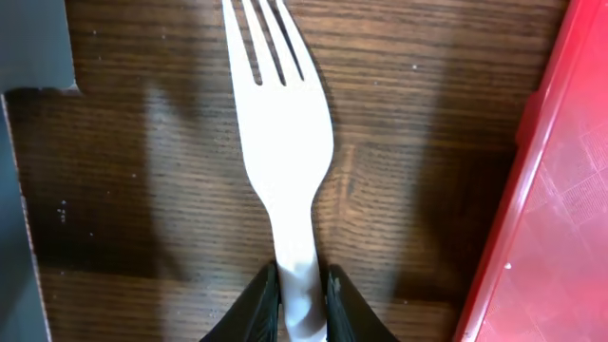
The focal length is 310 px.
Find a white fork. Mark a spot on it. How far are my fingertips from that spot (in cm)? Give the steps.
Where the fingertips would meet: pixel (301, 280), depth ≈ 9.5 cm
White fork: pixel (281, 110), depth ≈ 8.6 cm
Ahead = object depth − fingertip depth = 8.6 − 9.5 = -0.9 cm
Right of the fingertips ≈ -0.5 cm
Down from the fingertips ≈ -5.1 cm
Distance = √(ahead² + right² + down²) = √((-0.9)² + (-0.5)² + (-5.1)²) = 5.2 cm
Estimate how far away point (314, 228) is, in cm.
9.5
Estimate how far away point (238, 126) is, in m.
0.09
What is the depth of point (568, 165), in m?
0.09
